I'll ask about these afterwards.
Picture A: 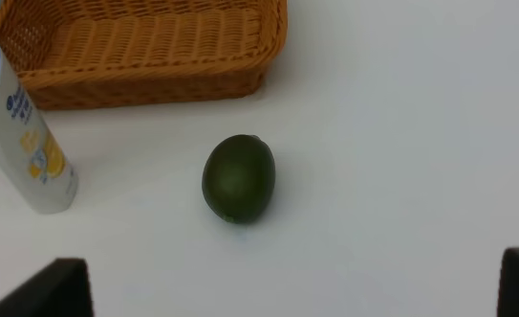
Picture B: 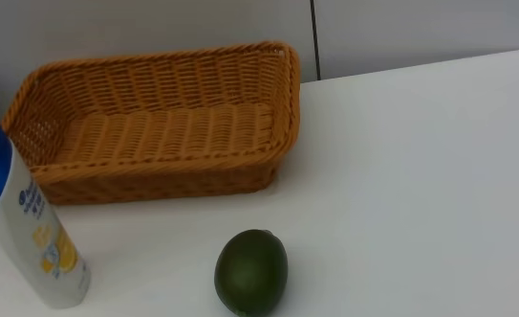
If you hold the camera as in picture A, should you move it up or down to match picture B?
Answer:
up
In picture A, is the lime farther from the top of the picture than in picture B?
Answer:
no
